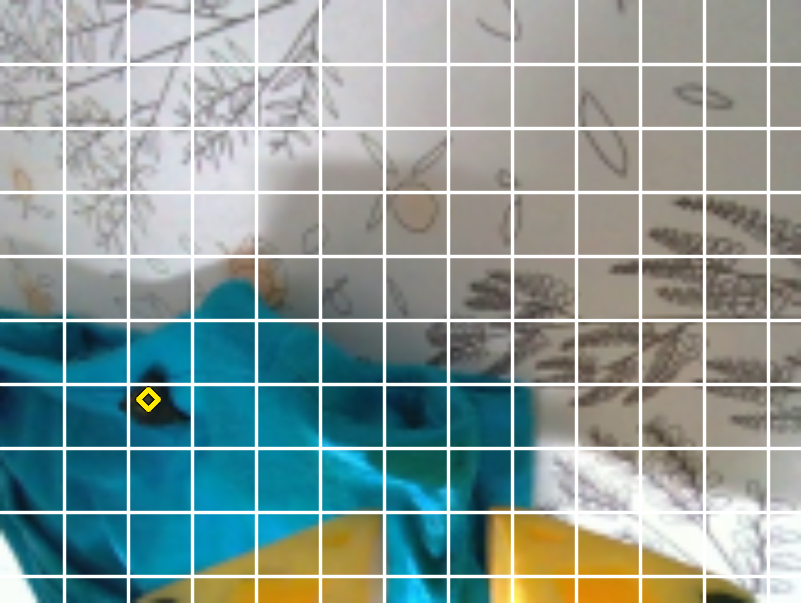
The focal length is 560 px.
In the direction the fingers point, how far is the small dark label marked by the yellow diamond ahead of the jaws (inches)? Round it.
2 inches.
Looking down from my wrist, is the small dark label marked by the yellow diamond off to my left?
Yes.
